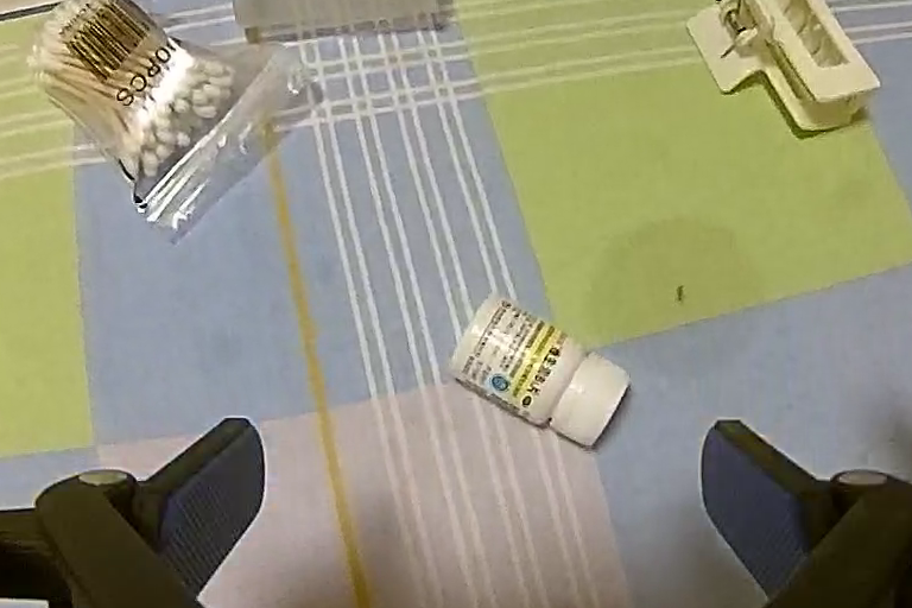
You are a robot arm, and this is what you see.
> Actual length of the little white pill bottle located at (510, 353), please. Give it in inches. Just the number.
1.9
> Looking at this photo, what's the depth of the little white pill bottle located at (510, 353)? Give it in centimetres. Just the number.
24.2
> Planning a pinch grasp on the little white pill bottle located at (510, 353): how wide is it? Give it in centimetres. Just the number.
2.6
